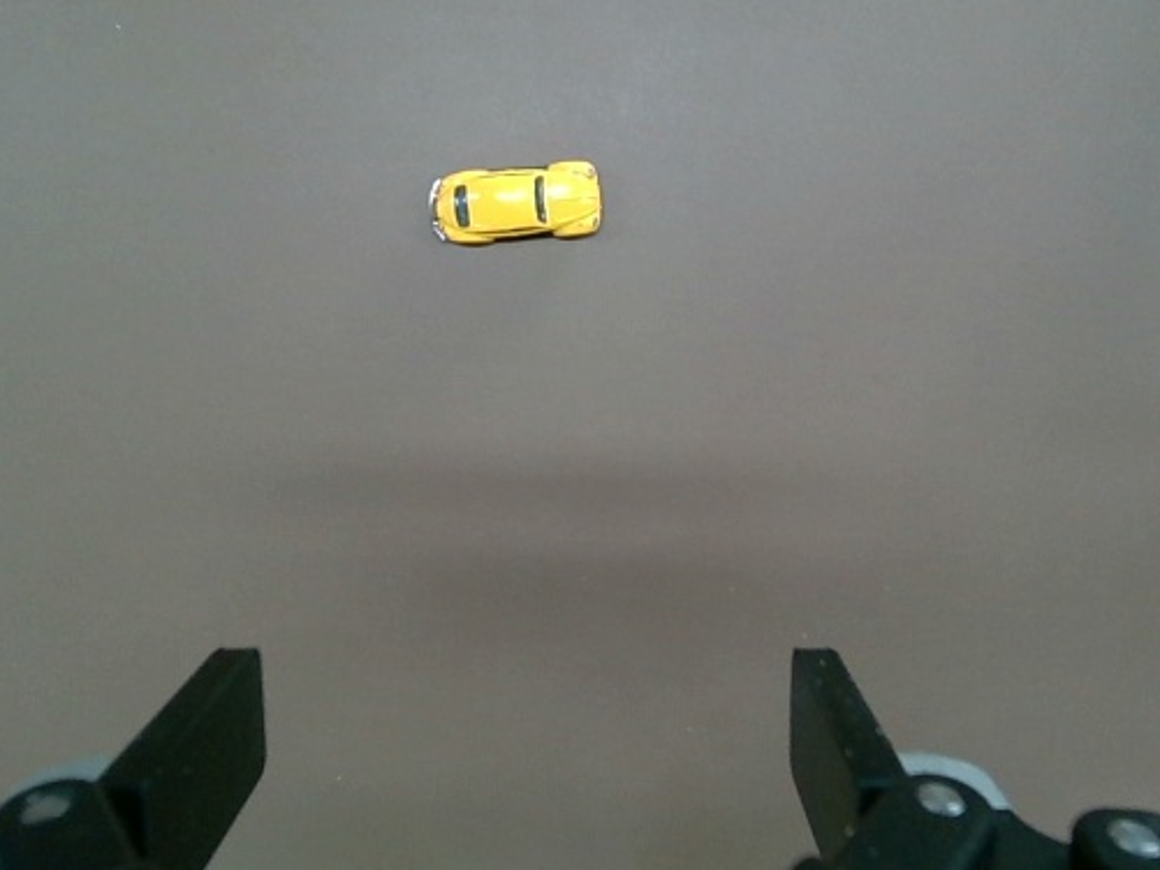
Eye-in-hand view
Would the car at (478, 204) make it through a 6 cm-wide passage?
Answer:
Yes.
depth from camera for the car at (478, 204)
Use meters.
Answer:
0.573
